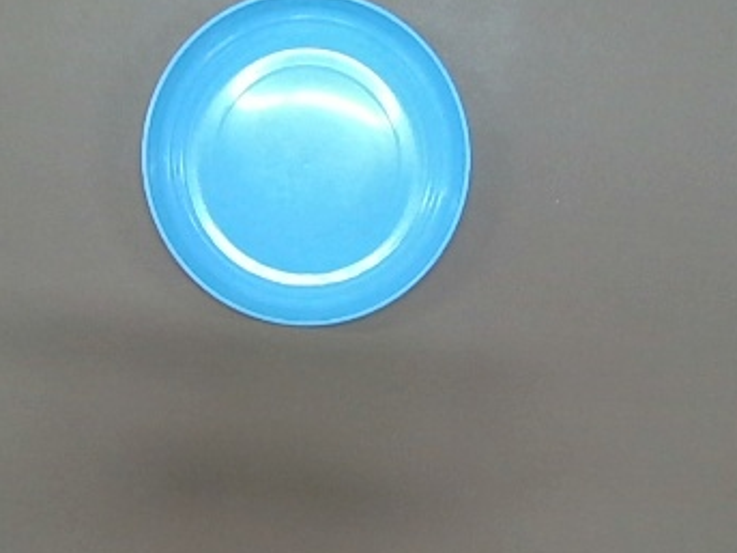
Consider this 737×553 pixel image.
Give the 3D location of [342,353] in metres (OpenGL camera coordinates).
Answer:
(-0.018, -0.052, -0.550)

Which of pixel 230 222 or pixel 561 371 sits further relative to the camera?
pixel 561 371

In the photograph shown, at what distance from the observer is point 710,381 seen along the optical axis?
572mm

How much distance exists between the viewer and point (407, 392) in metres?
0.557

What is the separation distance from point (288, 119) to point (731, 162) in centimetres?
28.1

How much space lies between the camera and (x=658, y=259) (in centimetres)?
55.8

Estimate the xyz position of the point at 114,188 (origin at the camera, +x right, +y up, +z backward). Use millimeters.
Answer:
(-161, 55, -526)

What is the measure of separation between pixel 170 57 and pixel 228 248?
4.76 inches

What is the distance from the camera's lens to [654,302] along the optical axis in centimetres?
56.1

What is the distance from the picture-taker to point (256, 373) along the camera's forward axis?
1.796 feet

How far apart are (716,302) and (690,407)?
73mm

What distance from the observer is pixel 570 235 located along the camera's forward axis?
1.809 ft

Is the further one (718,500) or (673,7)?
(718,500)

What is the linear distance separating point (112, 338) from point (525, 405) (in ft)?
0.915

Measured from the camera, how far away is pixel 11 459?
54.3cm

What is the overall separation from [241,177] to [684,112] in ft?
0.918

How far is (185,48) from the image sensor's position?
493mm

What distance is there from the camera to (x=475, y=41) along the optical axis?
1.745 feet

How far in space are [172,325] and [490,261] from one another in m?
0.211

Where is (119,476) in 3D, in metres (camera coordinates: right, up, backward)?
(-0.171, -0.137, -0.550)

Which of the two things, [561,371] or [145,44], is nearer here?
[145,44]
